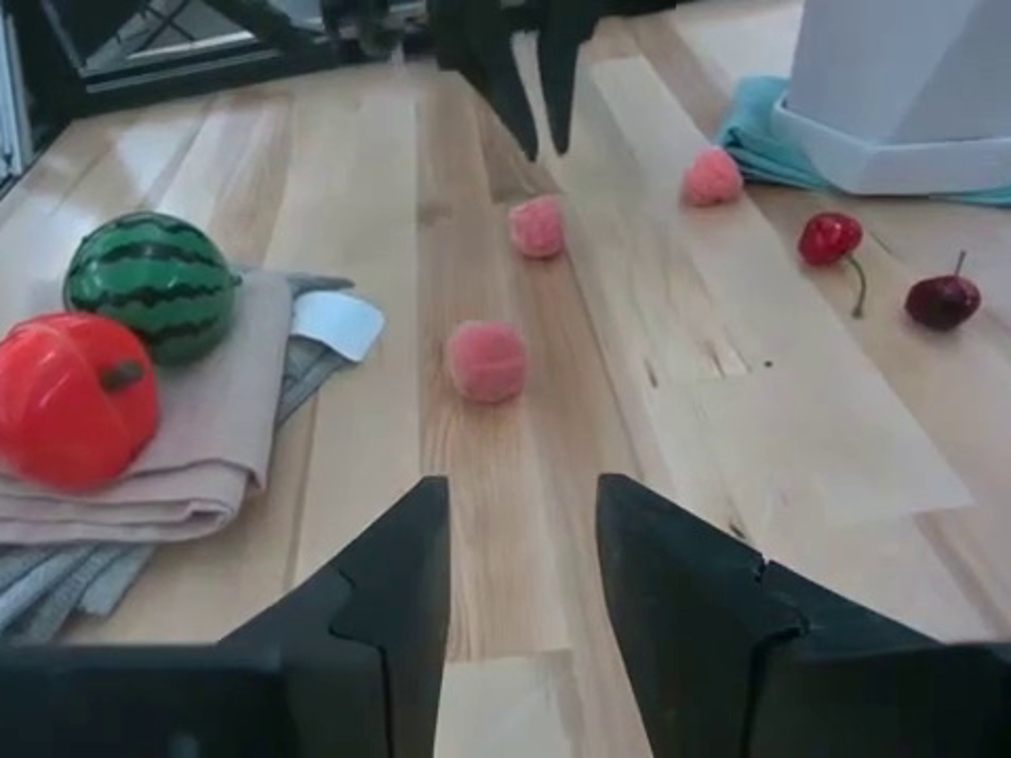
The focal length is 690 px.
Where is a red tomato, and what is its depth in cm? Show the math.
Position in the image: (62, 390)
Opposite edges: (0, 467), (132, 334)
Apparent span = sqrt((132 - 0)^2 + (467 - 334)^2) = 187 px
Actual span: about 5.9 cm
Depth = focal length * actual span / apparent span = 690 * 5.9 / 187 = 21.8 cm
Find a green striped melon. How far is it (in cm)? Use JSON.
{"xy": [150, 276], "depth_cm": 25.0}
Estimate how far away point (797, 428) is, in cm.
24.2
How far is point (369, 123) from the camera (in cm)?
50.3
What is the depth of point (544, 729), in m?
0.183
